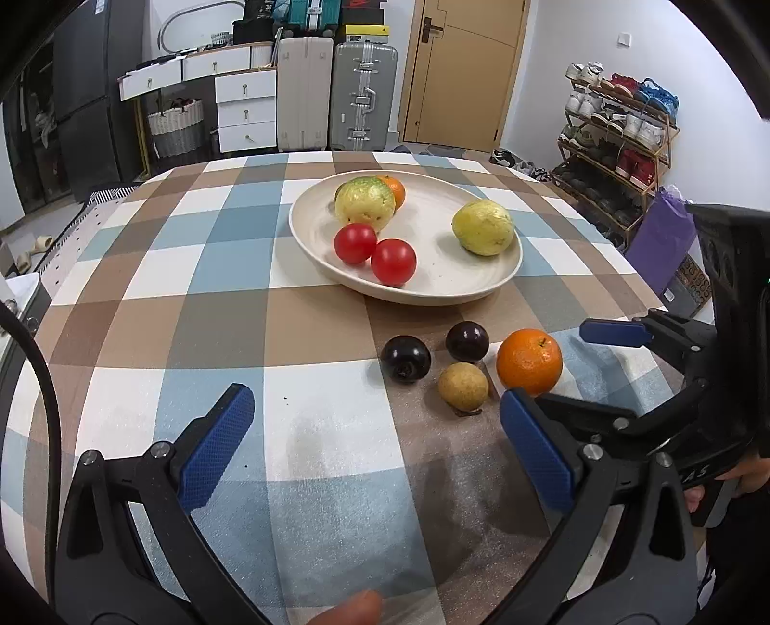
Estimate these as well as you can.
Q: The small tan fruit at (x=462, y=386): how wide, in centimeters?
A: About 2.4 cm
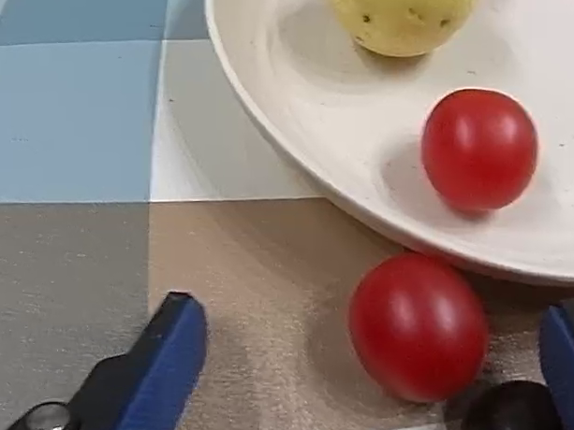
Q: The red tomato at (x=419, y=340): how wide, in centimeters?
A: About 2.7 cm
